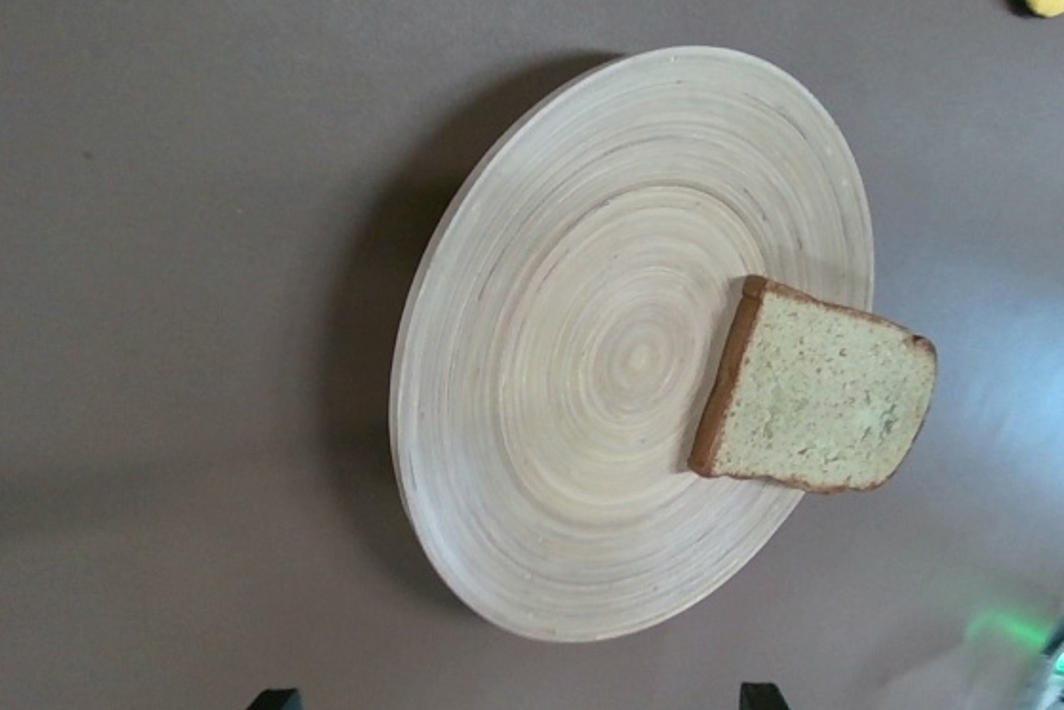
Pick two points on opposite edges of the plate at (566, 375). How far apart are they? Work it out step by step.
Physical span ≈ 28.7 cm
Edge pixels: (515, 632), (731, 50)
Span in the image = √((731 - 515)² + (632 - 50)²) = 621 px
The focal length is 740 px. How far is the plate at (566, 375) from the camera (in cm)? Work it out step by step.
Depth = focal length × physical span / span in the image = 740 × 28.7 / 621 = 34.2 cm
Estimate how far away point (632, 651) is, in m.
0.503
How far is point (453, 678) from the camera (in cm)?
41.6
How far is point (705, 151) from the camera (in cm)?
35.0
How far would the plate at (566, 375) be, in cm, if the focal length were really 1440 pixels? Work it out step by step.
Depth = focal length × physical span / span in the image = 1440 × 28.7 / 621 = 66.6 cm
